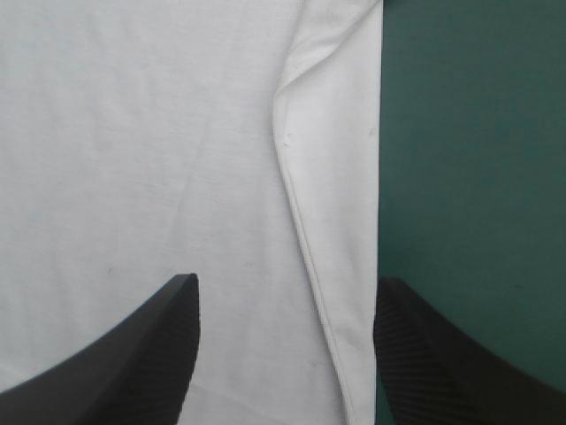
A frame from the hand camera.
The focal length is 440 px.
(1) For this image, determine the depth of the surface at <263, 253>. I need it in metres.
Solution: 0.245 meters
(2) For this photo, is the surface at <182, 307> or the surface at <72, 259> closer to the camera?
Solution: the surface at <182, 307>
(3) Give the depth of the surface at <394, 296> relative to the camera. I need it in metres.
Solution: 0.105 meters
